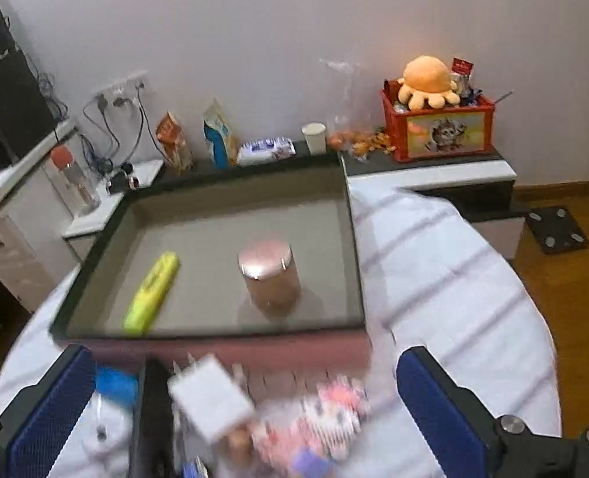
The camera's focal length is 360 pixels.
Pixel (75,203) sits 43.0 in from the camera.
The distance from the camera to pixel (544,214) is 50.4 in.
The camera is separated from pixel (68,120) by 45.1 in.
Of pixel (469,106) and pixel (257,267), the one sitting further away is pixel (469,106).
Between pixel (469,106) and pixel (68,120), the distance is 55.2 in.
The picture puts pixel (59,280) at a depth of 40.7 in.
